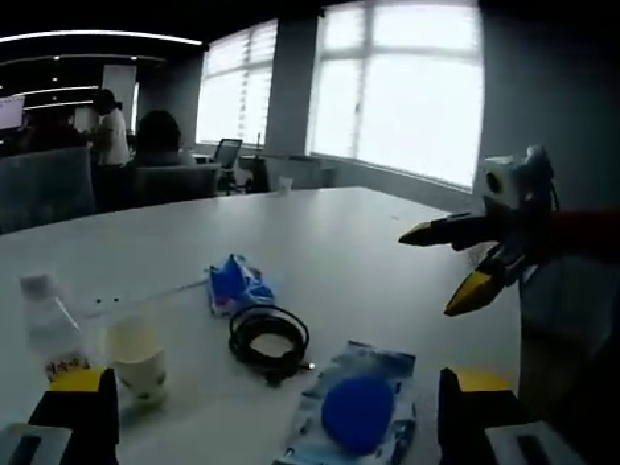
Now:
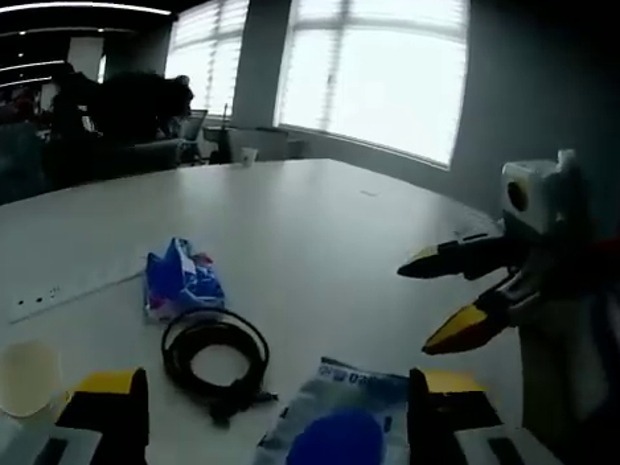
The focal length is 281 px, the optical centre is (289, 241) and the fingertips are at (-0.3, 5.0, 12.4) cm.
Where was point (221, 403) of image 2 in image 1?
[274, 372]
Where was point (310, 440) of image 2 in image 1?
[339, 393]
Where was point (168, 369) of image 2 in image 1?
[233, 348]
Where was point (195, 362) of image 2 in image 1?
[253, 344]
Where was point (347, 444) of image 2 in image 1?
[365, 398]
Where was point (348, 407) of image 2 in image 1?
[367, 373]
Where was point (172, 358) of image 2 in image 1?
[237, 340]
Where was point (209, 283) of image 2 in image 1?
[262, 288]
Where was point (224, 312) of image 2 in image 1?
[274, 308]
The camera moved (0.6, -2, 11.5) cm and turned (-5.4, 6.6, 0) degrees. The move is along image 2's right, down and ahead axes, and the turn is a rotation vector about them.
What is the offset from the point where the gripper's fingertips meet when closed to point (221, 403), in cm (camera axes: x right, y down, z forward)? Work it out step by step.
Same point in image 1: (274, 372)
Lens distortion: too large to triangulate
Estimated depth ≈ 22.5 cm
Right of the camera ≈ -6.3 cm
Down from the camera ≈ 15.1 cm
From the fingertips = (right, down, depth) − fingertips = (-6.3, 15.1, 22.5) − (-0.3, 5.0, 12.4) = (-6.0, 10.1, 10.1) cm
Between the fingers? no
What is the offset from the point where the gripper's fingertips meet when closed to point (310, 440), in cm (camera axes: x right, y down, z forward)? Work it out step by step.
Same point in image 1: (339, 393)
Lens distortion: too large to triangulate
Estimated depth ≈ 19.7 cm
Right of the camera ≈ 1.8 cm
Down from the camera ≈ 17.1 cm
From the fingertips = (right, down, depth) − fingertips = (1.8, 17.1, 19.7) − (-0.3, 5.0, 12.4) = (2.1, 12.1, 7.3) cm
Between the fingers? no
